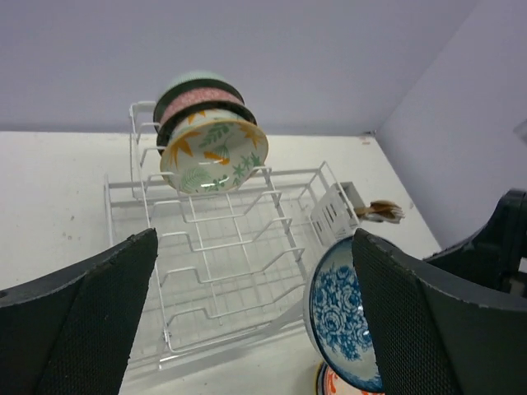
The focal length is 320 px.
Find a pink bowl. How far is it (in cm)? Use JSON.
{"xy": [200, 95], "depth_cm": 33.5}
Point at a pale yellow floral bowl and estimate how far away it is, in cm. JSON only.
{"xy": [215, 150], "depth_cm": 40.3}
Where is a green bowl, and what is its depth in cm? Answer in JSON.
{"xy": [196, 78], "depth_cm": 35.5}
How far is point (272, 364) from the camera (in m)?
0.516
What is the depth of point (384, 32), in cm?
70.1
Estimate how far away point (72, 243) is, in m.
0.527
